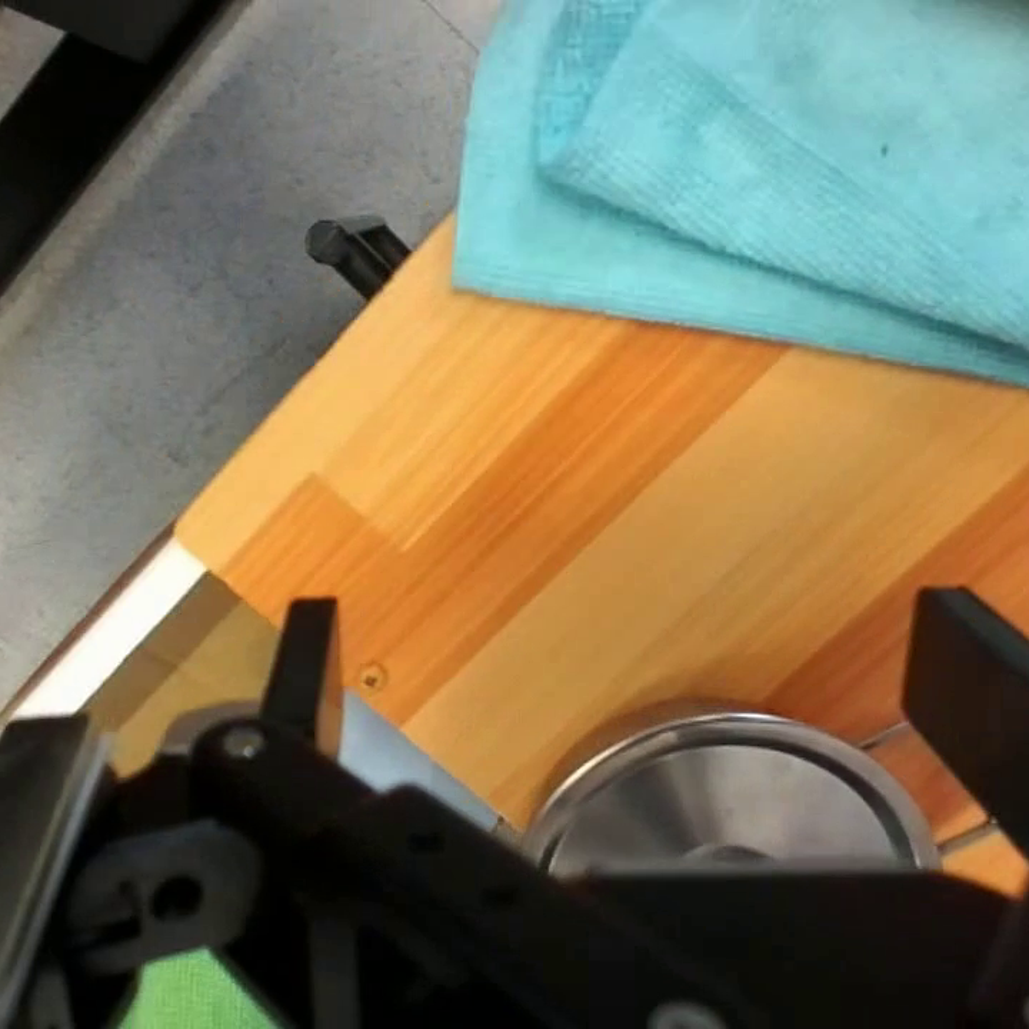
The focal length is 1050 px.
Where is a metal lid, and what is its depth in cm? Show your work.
Location: (728, 783)
Endpoints: (552, 796), (901, 787)
Span in pixels = √((901 - 552)² + (796 - 787)²) = 349 px
True span ≈ 8.0 cm
Depth = focal length × true span / span in pixels = 1050 × 8.0 / 349 = 24.1 cm
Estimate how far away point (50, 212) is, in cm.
75.9
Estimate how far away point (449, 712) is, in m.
0.266
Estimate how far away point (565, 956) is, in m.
0.075
